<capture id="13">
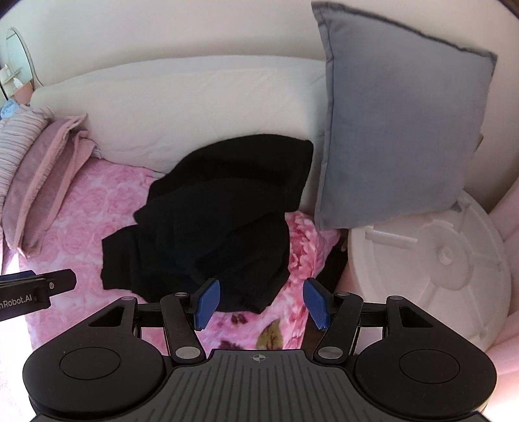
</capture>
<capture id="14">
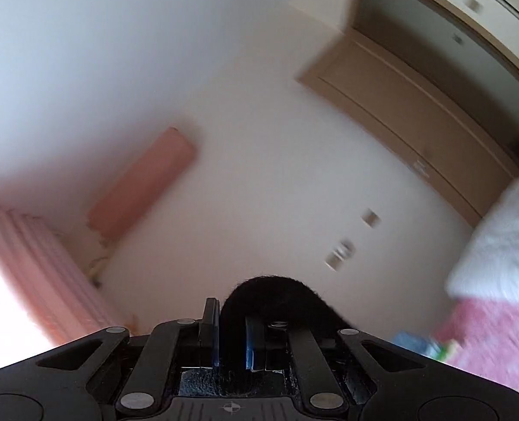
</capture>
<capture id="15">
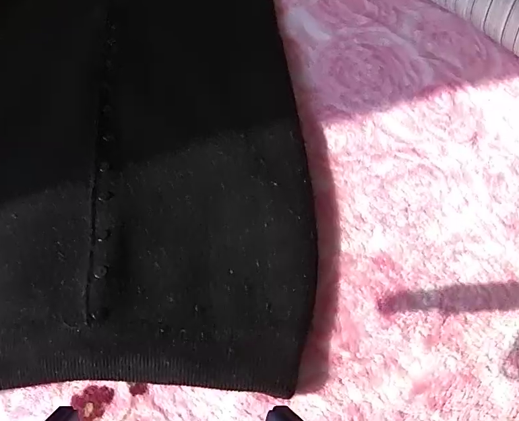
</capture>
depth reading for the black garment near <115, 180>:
46.2cm.
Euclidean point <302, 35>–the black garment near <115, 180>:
32.1cm.
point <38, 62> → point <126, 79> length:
12.2cm.
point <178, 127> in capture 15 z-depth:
50.6cm.
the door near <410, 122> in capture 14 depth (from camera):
210.0cm.
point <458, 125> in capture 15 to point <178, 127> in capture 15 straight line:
31.8cm.
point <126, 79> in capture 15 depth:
54.3cm.
